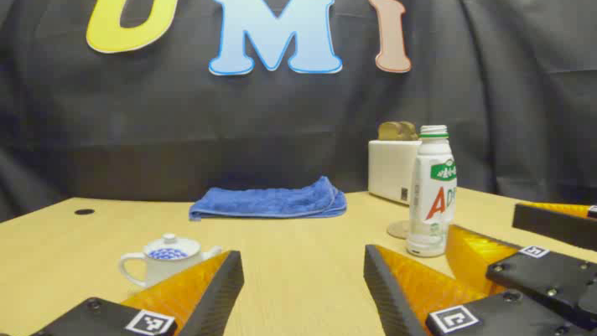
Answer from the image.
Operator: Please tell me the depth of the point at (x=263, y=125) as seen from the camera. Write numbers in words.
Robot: sixty-three centimetres
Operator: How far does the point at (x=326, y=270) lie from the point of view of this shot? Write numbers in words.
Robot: thirty-five centimetres
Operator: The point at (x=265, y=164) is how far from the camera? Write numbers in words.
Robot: sixty-five centimetres
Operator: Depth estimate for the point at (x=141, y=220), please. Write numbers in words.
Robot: forty-six centimetres
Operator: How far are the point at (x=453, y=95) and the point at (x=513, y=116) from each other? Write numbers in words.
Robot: twenty-four centimetres
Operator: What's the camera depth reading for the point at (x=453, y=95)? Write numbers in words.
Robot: sixty-four centimetres
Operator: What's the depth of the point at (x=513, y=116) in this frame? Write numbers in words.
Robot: sixty-three centimetres
